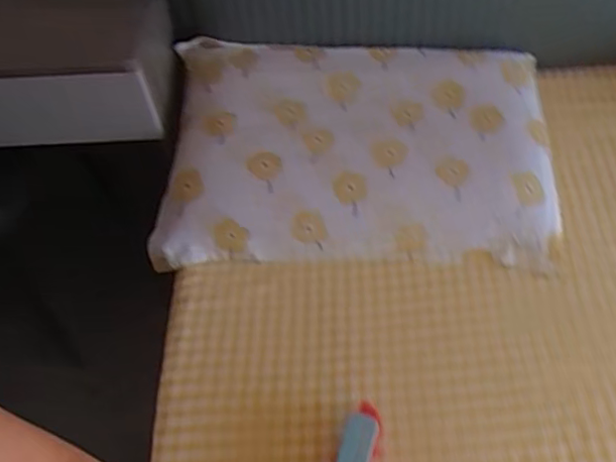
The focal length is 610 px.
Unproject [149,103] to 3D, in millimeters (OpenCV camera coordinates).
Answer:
(-252, -204, 985)

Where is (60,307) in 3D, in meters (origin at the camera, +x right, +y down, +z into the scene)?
(-0.493, 0.152, 1.244)

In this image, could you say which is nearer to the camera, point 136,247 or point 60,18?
point 60,18

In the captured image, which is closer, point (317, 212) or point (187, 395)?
point (187, 395)

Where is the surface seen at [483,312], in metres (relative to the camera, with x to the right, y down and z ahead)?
(0.266, 0.123, 0.906)

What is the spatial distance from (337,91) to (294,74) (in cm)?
7.9

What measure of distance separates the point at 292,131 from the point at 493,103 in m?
0.35

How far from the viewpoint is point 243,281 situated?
97.8 cm

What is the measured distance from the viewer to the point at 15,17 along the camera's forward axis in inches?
40.67

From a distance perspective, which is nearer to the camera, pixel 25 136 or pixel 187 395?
pixel 187 395

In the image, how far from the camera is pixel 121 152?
1.07 metres

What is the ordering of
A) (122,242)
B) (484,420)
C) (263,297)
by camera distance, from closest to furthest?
1. (484,420)
2. (263,297)
3. (122,242)

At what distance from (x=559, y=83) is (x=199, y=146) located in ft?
2.33

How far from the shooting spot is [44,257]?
1.19 meters

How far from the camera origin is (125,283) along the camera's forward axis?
124.3 cm

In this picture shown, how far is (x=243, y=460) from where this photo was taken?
2.689 feet

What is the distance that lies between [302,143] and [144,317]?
1.734 feet

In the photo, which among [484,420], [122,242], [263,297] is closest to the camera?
[484,420]

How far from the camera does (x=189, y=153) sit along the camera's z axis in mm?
1020

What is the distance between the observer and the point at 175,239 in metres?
0.97

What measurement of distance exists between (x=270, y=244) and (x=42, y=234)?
48.0 cm

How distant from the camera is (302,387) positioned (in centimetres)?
87.1

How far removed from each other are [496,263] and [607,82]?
1.603 feet
